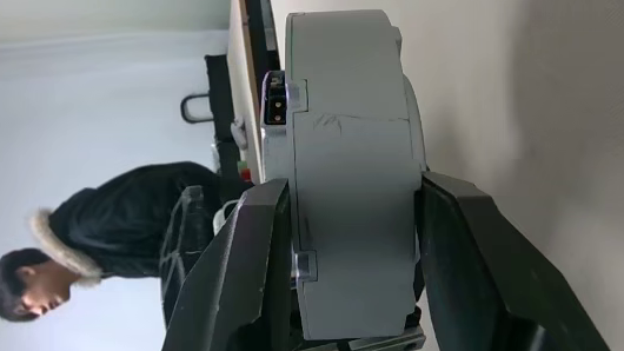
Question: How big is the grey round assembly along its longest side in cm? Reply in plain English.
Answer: Estimated 7.7 centimeters.

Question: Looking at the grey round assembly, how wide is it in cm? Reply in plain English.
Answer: About 3.3 centimeters.

